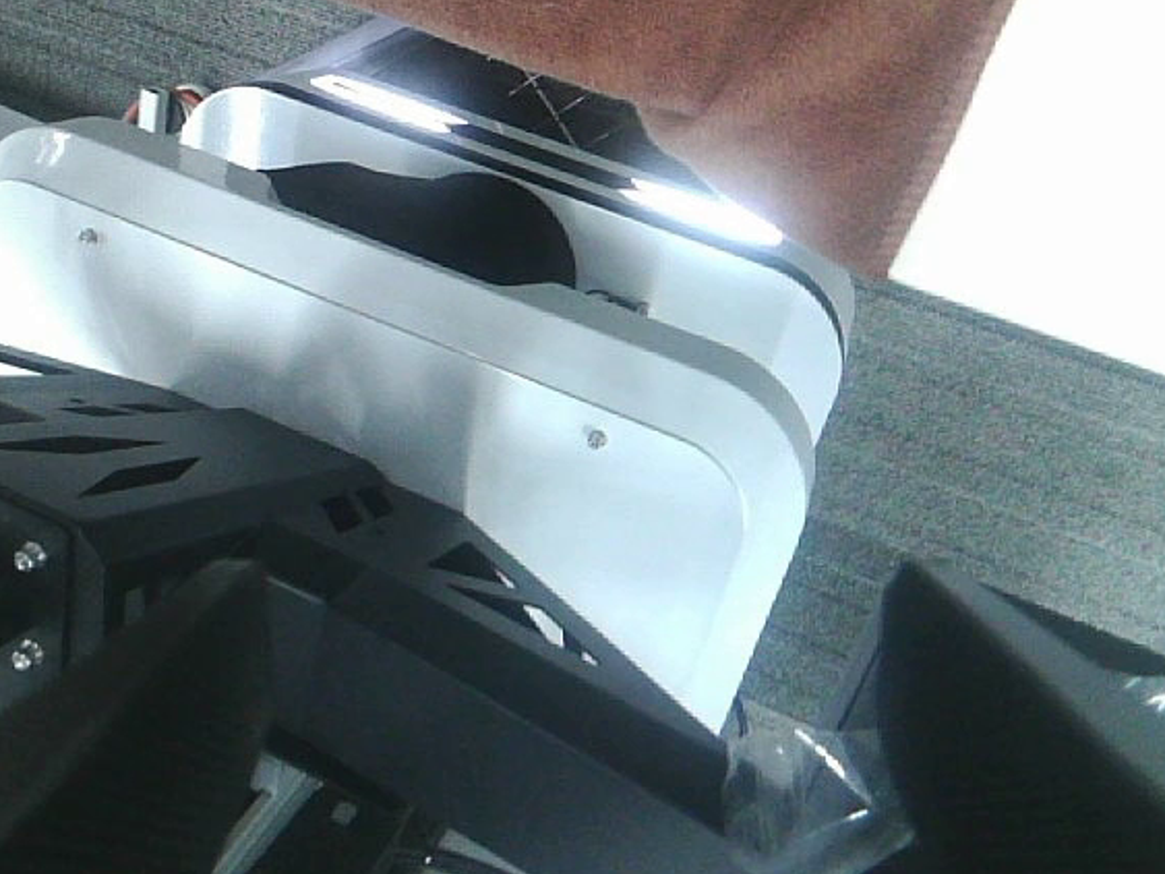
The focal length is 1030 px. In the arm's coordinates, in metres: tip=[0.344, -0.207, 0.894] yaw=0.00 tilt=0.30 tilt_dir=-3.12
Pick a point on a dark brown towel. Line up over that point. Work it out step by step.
Dark brown towel: pixel (797, 52)
Spot straight below the gripper: (741, 293)
Error right in the picture ≈ 0.009 m
Error up in the picture ≈ 0.056 m
Picture right, in the arm's axes = (cos(yaw), sin(yaw)) = (cos(0.00), sin(0.00)) = (1.000, 0.000)
Picture up, in the arm's axes = (-sin(yaw), cos(yaw)) = (0.000, 1.000)
Move = error right · picture right + error up · picture up = 0.009 · (1.000, 0.000) + 0.056 · (0.000, 1.000) = (0.009, 0.056) m
New position = tip + move = (0.344, -0.207) + (0.009, 0.056) = (0.353, -0.151) m
Length of the move = √(0.009² + 0.056²) = 0.057 m
Already lined up (within 0.02 m)? 0.057 ≥ 0.02, so no
